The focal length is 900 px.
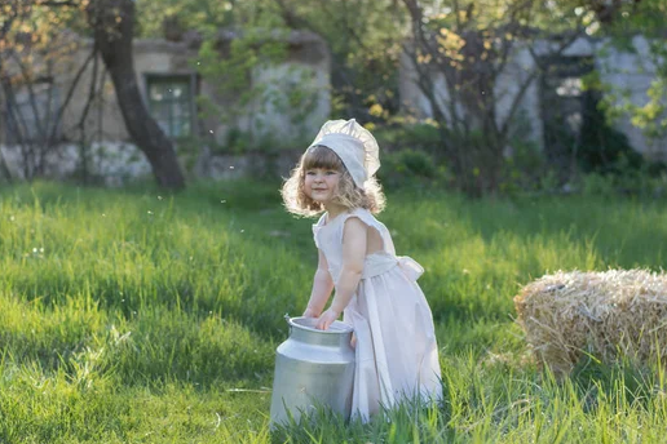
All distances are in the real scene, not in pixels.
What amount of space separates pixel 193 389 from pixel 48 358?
0.69 meters

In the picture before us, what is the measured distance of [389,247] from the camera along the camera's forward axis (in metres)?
3.68

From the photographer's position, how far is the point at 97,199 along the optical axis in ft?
26.2

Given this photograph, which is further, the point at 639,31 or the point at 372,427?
the point at 639,31

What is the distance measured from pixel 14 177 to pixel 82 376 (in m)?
8.59

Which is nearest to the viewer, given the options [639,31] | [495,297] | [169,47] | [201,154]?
[495,297]

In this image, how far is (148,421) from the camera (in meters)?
3.57

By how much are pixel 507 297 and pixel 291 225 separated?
392 cm

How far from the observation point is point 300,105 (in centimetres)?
1503

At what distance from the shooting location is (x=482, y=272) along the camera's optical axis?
5837 millimetres

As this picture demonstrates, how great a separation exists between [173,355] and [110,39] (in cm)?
675

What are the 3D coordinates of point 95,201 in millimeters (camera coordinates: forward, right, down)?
(7742, -2050, -172)

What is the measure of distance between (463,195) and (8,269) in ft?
19.6

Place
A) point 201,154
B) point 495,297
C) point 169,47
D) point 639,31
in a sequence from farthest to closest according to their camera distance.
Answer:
point 169,47, point 201,154, point 639,31, point 495,297

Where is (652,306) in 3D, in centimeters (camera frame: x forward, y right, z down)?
(390, 137, 36)

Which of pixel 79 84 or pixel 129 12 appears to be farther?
pixel 79 84

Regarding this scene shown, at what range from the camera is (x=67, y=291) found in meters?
4.92

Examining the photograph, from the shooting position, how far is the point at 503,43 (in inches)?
377

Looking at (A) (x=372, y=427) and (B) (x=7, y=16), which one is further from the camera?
(B) (x=7, y=16)

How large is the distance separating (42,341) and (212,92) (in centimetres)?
1297

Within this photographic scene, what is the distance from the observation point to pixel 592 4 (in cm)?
970

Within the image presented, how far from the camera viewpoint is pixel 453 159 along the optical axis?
10.4 meters

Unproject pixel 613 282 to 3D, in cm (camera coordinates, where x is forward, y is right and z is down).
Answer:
(413, 127, 27)
